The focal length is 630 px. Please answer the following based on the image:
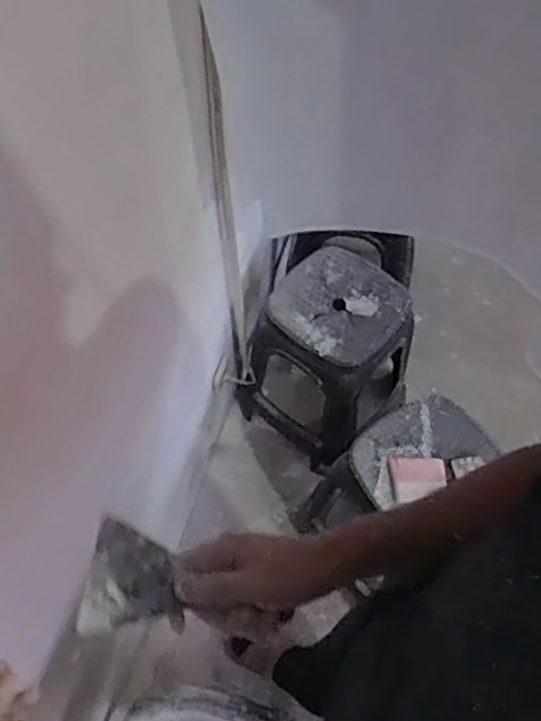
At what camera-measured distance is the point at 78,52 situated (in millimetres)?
853

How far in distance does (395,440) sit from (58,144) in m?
0.816

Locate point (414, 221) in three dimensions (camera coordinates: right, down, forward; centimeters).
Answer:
(23.6, -22.8, 103.6)

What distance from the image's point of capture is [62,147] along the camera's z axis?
0.956 m

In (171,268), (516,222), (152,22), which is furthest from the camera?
(171,268)

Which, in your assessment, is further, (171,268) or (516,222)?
(171,268)

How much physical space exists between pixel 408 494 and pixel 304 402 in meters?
0.562

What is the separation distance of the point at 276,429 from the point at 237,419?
114mm

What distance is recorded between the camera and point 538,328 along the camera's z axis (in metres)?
1.848

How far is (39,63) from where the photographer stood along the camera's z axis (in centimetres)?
85.9

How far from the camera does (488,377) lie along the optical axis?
1.888 m

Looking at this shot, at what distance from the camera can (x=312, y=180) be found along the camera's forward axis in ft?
3.294

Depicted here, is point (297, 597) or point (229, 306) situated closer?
point (297, 597)

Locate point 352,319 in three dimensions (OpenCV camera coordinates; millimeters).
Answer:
(193, -96, 1479)

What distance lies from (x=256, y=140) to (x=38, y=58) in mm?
320

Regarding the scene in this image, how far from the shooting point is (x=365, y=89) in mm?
842

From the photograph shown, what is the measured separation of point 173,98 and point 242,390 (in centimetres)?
92.1

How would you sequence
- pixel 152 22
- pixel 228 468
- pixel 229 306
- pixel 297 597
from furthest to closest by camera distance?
pixel 228 468, pixel 229 306, pixel 152 22, pixel 297 597

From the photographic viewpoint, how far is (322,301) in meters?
1.489

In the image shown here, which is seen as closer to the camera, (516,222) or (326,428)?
(516,222)

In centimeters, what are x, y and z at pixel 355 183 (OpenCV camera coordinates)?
(13.4, -27.8, 99.4)

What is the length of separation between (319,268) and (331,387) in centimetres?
29.5

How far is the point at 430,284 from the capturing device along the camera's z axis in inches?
85.23
